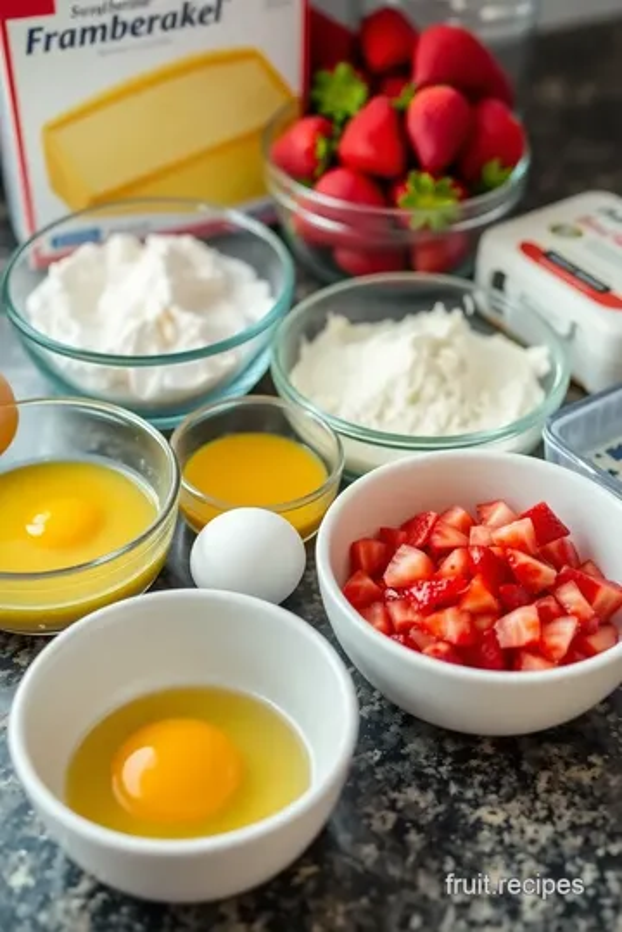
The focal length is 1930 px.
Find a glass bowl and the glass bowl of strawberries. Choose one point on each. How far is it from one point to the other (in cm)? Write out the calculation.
Glass bowl: pixel (396, 308), depth ≈ 97.5 cm
Glass bowl of strawberries: pixel (399, 154), depth ≈ 94.5 cm
Gap across the image ≈ 7.3 cm
Depth gap = 97.5 − 94.5 = 3.0 cm
Distance = √(gap across the image² + depth gap²) = √(7.3² + 3.0²) = 7.9 cm
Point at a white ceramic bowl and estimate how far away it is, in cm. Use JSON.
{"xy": [168, 663], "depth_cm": 76.9}
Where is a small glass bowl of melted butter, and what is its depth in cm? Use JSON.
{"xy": [258, 461], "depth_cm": 87.8}
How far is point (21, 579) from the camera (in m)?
0.778
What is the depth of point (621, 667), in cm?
73.4
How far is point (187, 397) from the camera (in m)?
0.902
